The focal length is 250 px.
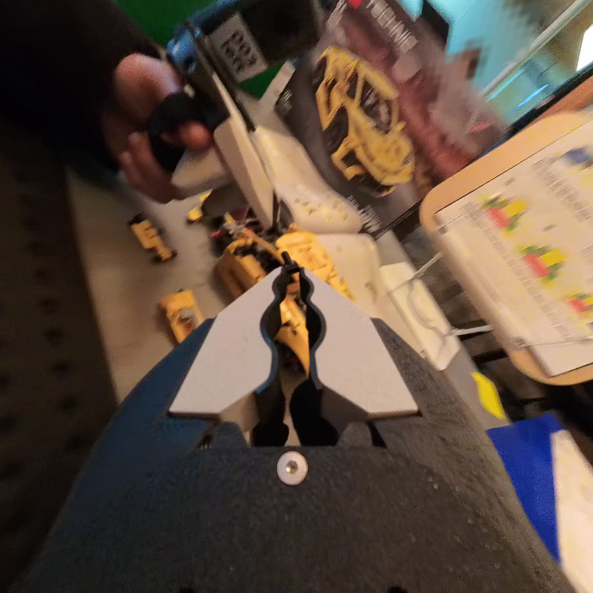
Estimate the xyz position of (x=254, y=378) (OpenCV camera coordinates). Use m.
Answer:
(-0.012, 0.024, 0.072)

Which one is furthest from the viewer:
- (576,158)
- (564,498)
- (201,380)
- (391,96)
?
(391,96)

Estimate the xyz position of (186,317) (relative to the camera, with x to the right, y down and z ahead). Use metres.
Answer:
(-0.093, 0.017, 0.210)

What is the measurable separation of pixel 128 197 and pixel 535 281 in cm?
52.3

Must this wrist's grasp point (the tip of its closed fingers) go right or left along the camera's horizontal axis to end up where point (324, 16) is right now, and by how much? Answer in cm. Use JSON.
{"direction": "right", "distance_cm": 5.3}

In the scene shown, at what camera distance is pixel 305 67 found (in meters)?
0.51

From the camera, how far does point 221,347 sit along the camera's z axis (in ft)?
0.27

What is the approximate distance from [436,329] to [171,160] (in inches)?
21.27

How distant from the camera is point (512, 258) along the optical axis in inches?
14.35

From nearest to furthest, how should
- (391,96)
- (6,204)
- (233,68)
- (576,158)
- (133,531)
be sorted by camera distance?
(133,531), (6,204), (233,68), (576,158), (391,96)

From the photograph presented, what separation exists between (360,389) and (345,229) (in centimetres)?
41.5

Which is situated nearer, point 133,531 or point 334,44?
point 133,531

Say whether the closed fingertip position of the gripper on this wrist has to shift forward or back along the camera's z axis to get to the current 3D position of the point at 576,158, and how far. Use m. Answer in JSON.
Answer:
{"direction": "forward", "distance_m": 0.191}

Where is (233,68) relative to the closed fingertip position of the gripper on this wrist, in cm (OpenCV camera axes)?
(-5.2, -17.6, 5.6)

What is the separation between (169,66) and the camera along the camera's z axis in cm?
17.1

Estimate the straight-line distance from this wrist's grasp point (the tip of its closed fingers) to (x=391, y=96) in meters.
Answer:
0.47

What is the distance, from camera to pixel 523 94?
10.865ft

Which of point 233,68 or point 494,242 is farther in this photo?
point 494,242

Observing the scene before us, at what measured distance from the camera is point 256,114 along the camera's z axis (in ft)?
1.66

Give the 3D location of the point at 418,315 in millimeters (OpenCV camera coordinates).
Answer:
(245, 38, 500)

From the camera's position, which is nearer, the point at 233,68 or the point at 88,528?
the point at 88,528

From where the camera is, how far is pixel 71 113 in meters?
0.20

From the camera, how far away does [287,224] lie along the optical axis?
1.180ft

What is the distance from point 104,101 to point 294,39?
0.15 metres

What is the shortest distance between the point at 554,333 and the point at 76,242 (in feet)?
1.81

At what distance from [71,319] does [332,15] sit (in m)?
0.64

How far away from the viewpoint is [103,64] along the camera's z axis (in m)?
0.18
